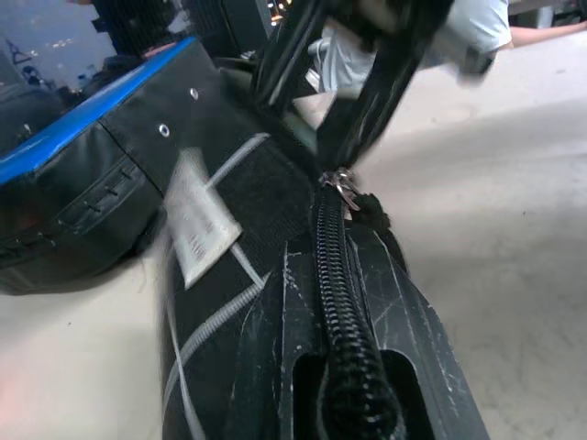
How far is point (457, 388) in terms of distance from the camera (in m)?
0.057

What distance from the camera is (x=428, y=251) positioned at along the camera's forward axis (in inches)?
8.99

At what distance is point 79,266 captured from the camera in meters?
0.311

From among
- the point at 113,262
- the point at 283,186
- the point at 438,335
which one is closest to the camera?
the point at 438,335

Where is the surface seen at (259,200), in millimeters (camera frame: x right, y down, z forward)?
(-12, -7, 121)

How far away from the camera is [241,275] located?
0.113m

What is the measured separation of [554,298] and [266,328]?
0.564ft

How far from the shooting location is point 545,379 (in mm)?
147

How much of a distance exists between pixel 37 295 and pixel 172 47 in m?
0.361

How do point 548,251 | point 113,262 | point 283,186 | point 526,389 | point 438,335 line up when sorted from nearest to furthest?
point 438,335 < point 283,186 < point 526,389 < point 548,251 < point 113,262

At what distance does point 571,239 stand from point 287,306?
205 mm

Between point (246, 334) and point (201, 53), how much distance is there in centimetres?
51.1

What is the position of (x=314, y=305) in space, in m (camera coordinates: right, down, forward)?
(0.004, 0.015, 0.065)

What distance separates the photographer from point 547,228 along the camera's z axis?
211 mm

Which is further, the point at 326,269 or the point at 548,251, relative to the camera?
the point at 548,251

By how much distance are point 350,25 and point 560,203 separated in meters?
0.181

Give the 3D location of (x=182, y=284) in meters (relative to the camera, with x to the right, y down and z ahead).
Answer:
(-0.039, 0.022, 0.127)

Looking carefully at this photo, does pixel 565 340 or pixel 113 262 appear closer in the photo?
pixel 565 340

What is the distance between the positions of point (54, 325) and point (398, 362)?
33.1 cm

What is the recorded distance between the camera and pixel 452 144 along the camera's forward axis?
0.331 m

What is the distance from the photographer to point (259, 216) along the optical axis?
0.119 m

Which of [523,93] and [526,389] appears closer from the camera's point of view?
[526,389]

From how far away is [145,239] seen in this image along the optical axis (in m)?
0.343
